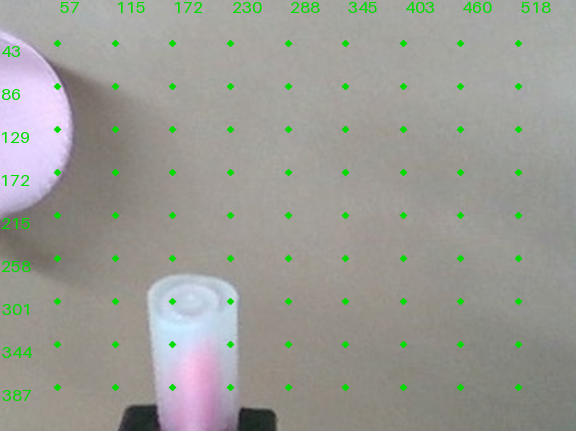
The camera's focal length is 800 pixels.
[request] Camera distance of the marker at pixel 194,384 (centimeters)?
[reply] 14.3
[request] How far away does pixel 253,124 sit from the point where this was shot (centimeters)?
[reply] 33.4
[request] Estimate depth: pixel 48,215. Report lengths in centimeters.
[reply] 35.0
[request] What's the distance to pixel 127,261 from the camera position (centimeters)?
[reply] 35.2
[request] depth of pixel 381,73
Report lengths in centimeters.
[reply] 32.5
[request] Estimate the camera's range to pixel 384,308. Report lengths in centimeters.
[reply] 34.9
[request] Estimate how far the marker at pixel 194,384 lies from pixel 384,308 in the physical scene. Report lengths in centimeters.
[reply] 21.5
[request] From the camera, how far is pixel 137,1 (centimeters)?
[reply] 32.5
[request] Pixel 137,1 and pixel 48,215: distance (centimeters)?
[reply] 10.2
